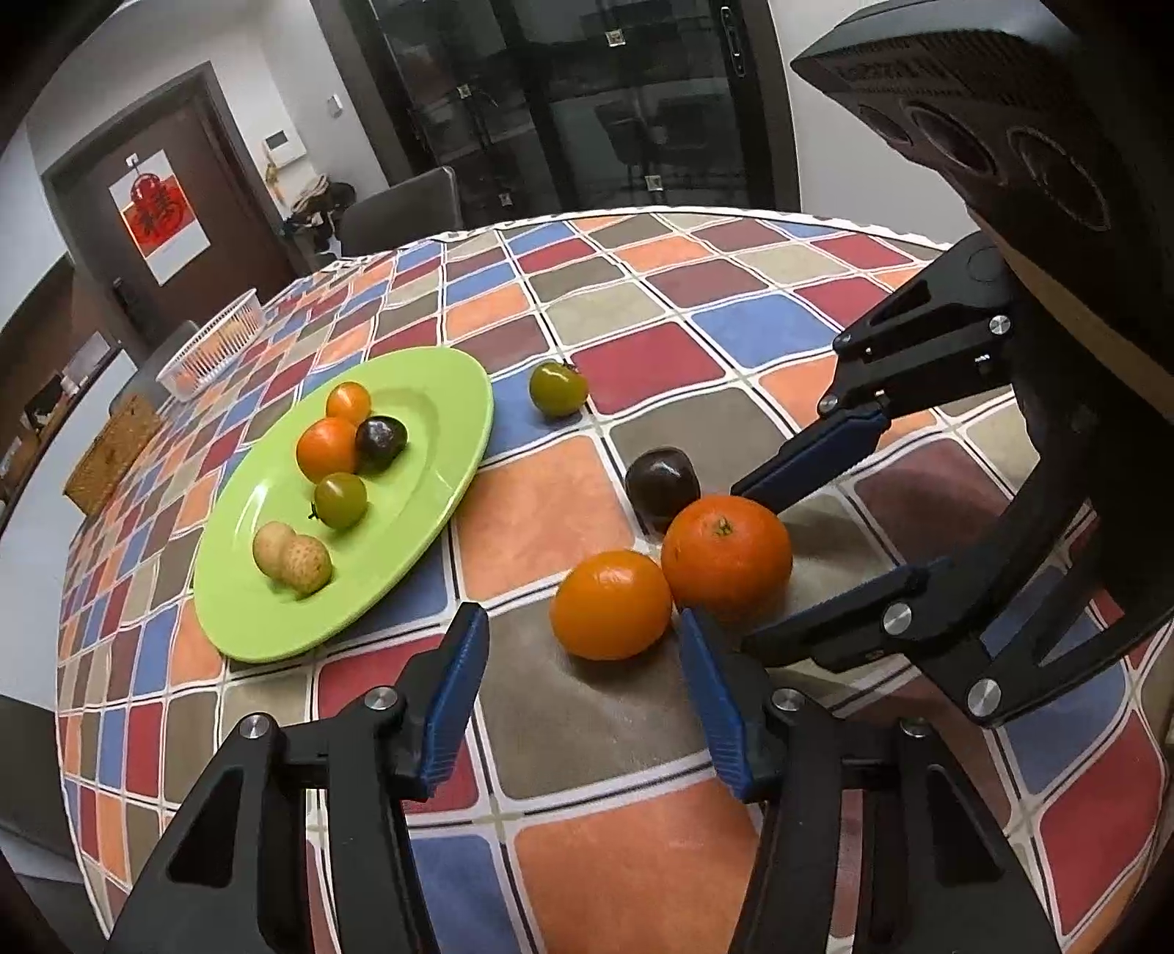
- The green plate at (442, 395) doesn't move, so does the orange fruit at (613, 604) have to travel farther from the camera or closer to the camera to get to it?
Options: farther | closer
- farther
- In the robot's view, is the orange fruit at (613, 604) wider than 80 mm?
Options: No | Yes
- No
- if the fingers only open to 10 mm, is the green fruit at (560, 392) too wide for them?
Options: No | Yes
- Yes
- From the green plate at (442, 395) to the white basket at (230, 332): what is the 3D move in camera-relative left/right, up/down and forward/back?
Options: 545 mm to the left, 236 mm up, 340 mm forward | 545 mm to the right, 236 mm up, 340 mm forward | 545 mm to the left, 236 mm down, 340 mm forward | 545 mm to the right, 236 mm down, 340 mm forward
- 545 mm to the left, 236 mm up, 340 mm forward
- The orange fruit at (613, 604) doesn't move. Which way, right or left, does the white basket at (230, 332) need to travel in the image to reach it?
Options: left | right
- right
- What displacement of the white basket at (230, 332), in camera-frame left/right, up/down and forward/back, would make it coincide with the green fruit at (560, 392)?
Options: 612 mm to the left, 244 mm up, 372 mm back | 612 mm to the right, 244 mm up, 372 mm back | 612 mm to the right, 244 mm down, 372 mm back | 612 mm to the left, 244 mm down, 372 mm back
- 612 mm to the right, 244 mm down, 372 mm back
